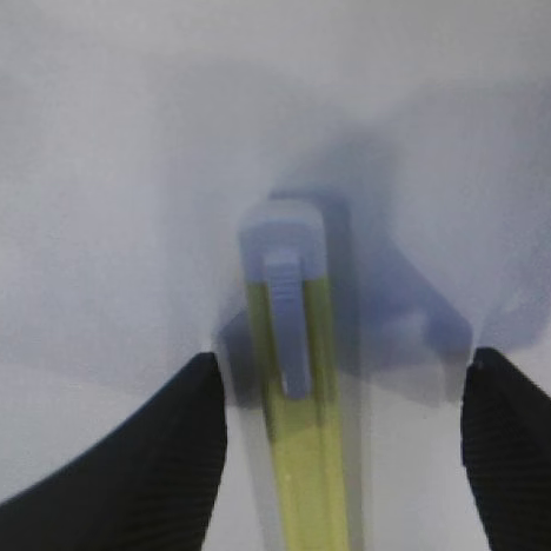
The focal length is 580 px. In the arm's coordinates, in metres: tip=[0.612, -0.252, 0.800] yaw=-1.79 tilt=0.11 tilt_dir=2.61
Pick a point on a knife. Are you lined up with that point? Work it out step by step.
Knife: at (307, 457)
Where the gripper would land: (339, 367)
Offset right in the picture ≈ -0.007 m
Offset up in the picture ≈ -0.016 m
Picture right, in the arm's axes = (cos(yaw), sin(yaw)) = (cos(-1.79), sin(-1.79)) = (-0.217, -0.976)
Picture up, in the arm's axes = (-sin(yaw), cos(yaw)) = (0.976, -0.217)
Move = offset right × picture right + offset up × picture up = -0.007 × (-0.217, -0.976) + (-0.016) × (0.976, -0.217) = (-0.014, 0.010) m
New position = tip + move = (0.612, -0.252) + (-0.014, 0.010) = (0.598, -0.242) m
Length of the move = √((-0.014)² + 0.010²) = 0.017 m
Lined up (within 0.02 m)? 0.017 < 0.02, so yes
